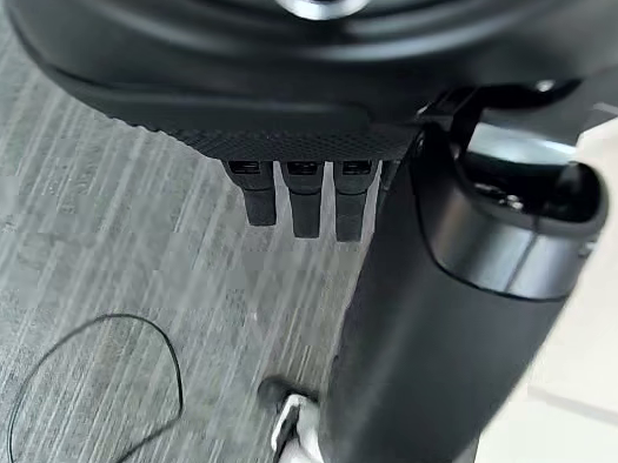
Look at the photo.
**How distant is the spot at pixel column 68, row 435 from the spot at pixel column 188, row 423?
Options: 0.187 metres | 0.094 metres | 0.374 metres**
0.187 metres

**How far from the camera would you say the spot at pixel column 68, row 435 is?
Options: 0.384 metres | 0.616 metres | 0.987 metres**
0.616 metres

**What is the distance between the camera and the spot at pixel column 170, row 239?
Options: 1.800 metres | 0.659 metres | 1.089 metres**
0.659 metres

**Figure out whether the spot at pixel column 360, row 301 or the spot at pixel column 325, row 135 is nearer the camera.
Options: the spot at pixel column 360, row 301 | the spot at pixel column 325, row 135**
the spot at pixel column 360, row 301

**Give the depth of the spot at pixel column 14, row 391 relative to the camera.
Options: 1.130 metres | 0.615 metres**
0.615 metres

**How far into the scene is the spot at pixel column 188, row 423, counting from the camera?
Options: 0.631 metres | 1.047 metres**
0.631 metres

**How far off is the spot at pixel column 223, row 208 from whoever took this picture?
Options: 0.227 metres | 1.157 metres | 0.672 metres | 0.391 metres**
0.672 metres

